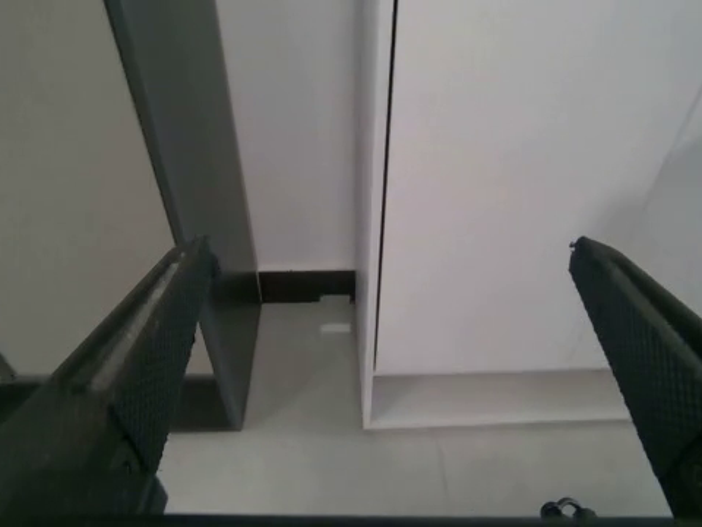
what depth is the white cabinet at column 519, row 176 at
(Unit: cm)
43.0 cm
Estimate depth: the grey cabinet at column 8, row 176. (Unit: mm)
427 mm
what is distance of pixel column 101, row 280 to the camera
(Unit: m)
0.509 m
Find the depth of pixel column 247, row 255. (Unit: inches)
31.3 in
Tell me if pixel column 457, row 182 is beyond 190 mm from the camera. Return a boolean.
true
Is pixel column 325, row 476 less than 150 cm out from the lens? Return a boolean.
true
